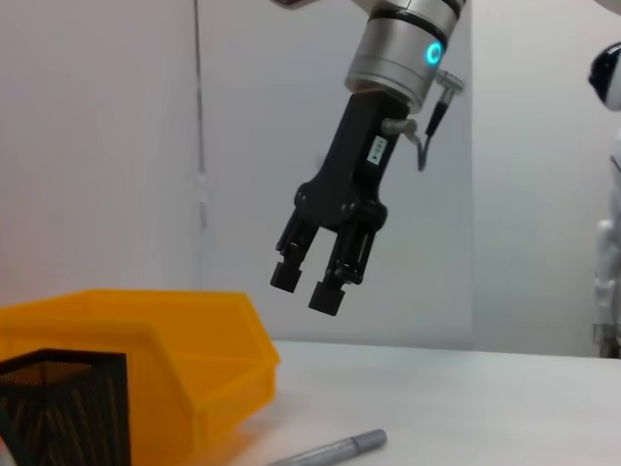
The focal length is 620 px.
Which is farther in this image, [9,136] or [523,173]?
[523,173]

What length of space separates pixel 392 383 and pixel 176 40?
0.56 m

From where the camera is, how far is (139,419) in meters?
0.47

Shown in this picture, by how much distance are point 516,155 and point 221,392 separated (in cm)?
215.7

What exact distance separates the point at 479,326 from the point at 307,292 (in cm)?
177.1

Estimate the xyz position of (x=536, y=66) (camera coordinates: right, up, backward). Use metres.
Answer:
(0.852, 0.627, -2.368)

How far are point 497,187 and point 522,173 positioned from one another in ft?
0.34

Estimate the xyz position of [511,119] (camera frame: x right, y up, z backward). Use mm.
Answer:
(769, 434, -2402)

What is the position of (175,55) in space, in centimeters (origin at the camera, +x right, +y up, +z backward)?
(-19.2, 25.3, -89.3)

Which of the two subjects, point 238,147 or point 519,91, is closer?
point 238,147

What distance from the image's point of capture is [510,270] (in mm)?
2446

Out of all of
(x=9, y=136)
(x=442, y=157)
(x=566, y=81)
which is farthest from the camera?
(x=566, y=81)

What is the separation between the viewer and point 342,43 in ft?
2.85

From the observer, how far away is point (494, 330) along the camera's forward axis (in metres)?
2.49

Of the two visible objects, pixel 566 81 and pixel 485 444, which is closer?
pixel 485 444

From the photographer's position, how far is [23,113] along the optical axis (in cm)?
63.5

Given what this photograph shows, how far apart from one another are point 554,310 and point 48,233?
215.6cm

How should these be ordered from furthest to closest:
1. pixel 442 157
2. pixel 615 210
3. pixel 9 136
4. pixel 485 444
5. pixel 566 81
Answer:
1. pixel 566 81
2. pixel 615 210
3. pixel 442 157
4. pixel 9 136
5. pixel 485 444

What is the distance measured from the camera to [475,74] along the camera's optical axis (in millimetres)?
2407

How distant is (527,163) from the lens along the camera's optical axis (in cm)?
239.9

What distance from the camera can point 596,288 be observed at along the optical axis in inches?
86.11

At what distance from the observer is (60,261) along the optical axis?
680mm

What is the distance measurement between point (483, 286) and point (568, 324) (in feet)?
1.12
